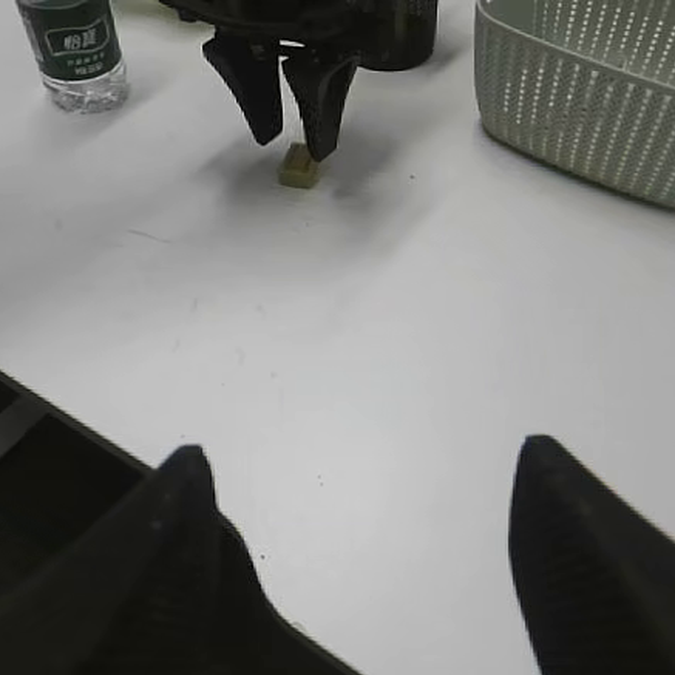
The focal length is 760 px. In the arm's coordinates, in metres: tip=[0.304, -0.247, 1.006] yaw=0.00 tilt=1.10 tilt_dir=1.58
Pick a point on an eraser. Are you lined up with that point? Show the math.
Eraser: at (300, 166)
Going straight down, the gripper lands: below the picture
Gap right in the picture ~ -0.040 m
Gap up in the picture ~ 0.350 m
Picture right, in the arm's axes = (cos(yaw), sin(yaw)) = (cos(0.00), sin(0.00)) = (1.000, 0.000)
Picture up, in the arm's axes = (-sin(yaw), cos(yaw)) = (0.000, 1.000)
Move = gap right * picture right + gap up * picture up = -0.040 * (1.000, 0.000) + 0.350 * (0.000, 1.000) = (-0.040, 0.350) m
New position = tip + move = (0.304, -0.247) + (-0.040, 0.350) = (0.264, 0.103) m
Length of the move = sqrt((-0.040)**2 + 0.350**2) = 0.352 m
Lined up (within 0.02 m)? 0.352 >= 0.02, so no
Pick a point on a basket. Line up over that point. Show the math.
Basket: at (649, 96)
Going straight down, the gripper lands: below the picture
Gap right in the picture ~ 0.168 m
Gap up in the picture ~ 0.327 m
Picture right, in the arm's axes = (cos(yaw), sin(yaw)) = (cos(0.00), sin(0.00)) = (1.000, 0.000)
Picture up, in the arm's axes = (-sin(yaw), cos(yaw)) = (0.000, 1.000)
Move = gap right * picture right + gap up * picture up = 0.168 * (1.000, 0.000) + 0.327 * (0.000, 1.000) = (0.168, 0.327) m
New position = tip + move = (0.304, -0.247) + (0.168, 0.327) = (0.472, 0.080) m
Length of the move = sqrt(0.168**2 + 0.327**2) = 0.368 m
Lined up before moving (within 0.02 m)? 0.368 >= 0.02, so no
